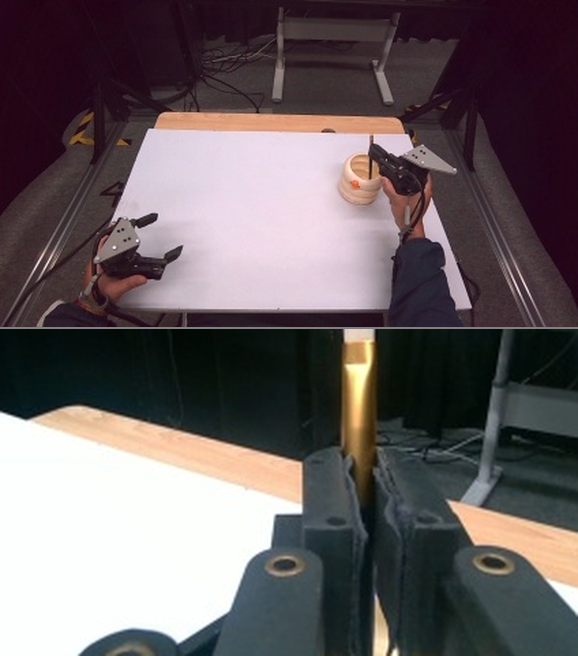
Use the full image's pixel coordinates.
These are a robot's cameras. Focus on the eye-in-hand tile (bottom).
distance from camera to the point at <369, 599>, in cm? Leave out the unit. 9
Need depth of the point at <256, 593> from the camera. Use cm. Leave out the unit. 7
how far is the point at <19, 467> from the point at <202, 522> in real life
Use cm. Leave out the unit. 22
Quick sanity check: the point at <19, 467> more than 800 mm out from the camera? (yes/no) no
